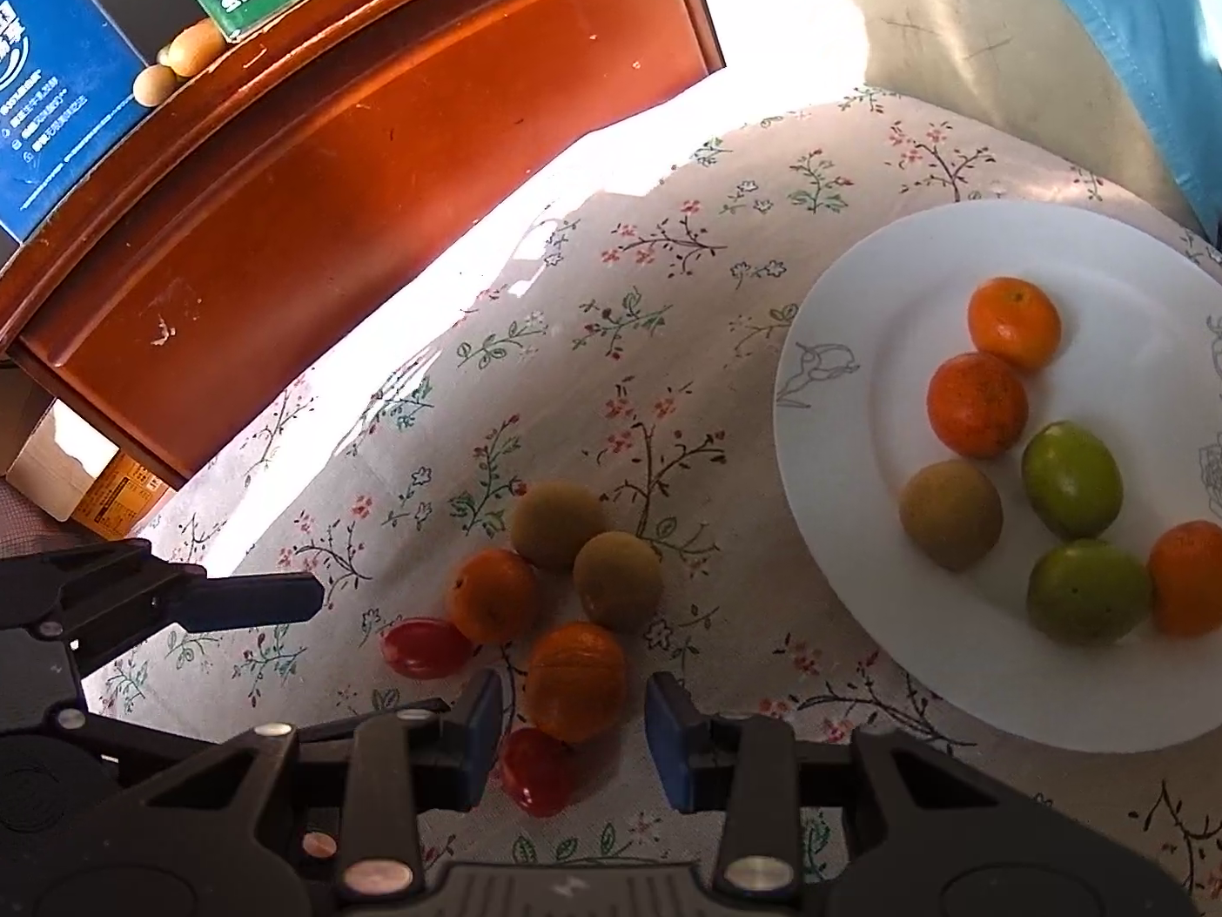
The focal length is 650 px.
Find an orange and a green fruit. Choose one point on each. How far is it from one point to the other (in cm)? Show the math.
Orange: pixel (574, 693), depth ≈ 16.5 cm
Green fruit: pixel (1071, 477), depth ≈ 12.8 cm
Gap across the image ≈ 13.8 cm
Depth gap = 16.5 − 12.8 = 3.7 cm
Total distance = √(gap across the image² + depth gap²) = √(13.8² + 3.7²) = 14.3 cm
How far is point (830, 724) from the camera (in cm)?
15.6
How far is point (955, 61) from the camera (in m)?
0.208
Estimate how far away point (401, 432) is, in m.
0.277
